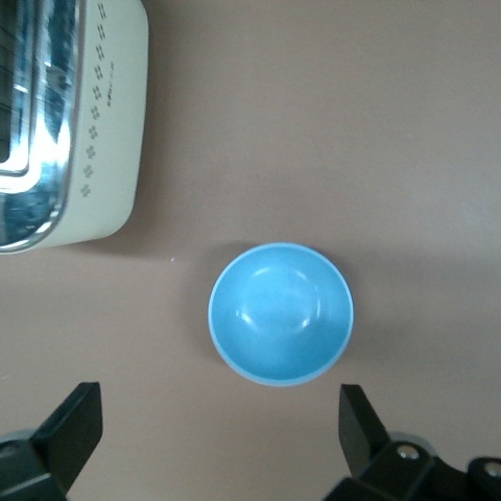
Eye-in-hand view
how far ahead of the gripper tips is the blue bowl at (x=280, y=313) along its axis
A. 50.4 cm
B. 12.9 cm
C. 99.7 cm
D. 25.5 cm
D.
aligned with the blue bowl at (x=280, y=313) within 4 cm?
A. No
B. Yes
A.
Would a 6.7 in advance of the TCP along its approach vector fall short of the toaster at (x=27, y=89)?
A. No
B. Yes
A.
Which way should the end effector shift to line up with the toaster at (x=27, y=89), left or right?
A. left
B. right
A.
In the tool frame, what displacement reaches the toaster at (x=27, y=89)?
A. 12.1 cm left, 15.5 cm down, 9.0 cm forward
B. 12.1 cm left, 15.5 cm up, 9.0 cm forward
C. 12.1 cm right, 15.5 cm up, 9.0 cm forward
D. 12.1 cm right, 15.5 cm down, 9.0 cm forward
B.
